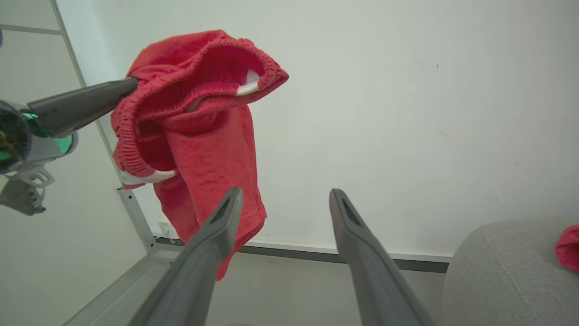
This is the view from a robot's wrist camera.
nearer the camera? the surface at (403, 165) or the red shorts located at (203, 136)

The red shorts located at (203, 136) is in front.

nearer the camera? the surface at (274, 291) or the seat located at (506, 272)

The seat located at (506, 272) is in front.

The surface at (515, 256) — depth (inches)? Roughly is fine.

It's roughly 12 in from the lens.

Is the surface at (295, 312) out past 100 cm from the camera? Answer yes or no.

no

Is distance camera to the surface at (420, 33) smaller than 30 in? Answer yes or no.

yes

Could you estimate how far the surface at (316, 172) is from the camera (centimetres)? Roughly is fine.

I'd estimate 69 cm.

